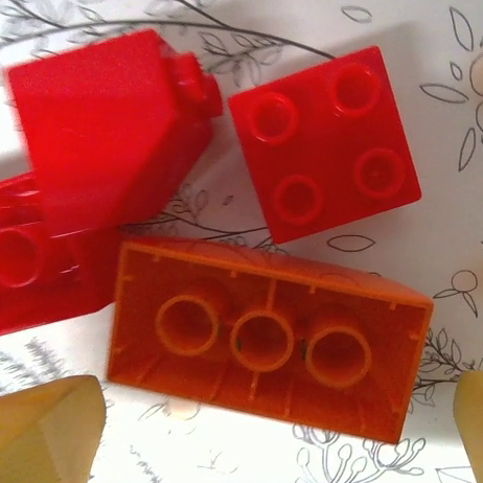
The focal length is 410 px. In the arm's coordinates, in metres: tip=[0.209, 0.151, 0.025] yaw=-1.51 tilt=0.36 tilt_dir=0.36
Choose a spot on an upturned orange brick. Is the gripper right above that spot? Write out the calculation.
Upturned orange brick: at (267, 337)
Spot straight below the gripper: (280, 392)
Gap right in the image: about -0.002 m
Gap up in the image: about 0.013 m
Image right, in the arm's axes = (cos(yaw), sin(yaw)) = (cos(-1.51), sin(-1.51)) = (0.061, -0.998)
Image up, in the arm's axes = (-sin(yaw), cos(yaw)) = (0.998, 0.061)
Move = gap right * image right + gap up * image up = -0.002 * (0.061, -0.998) + 0.013 * (0.998, 0.061) = (0.013, 0.003) m
Goal = tip + move = (0.209, 0.151) + (0.013, 0.003) = (0.222, 0.154) m
Distance to move = sqrt(0.013^2 + 0.003^2) = 0.013 m
Lined up (within 0.02 m)? 0.013 < 0.02, so yes
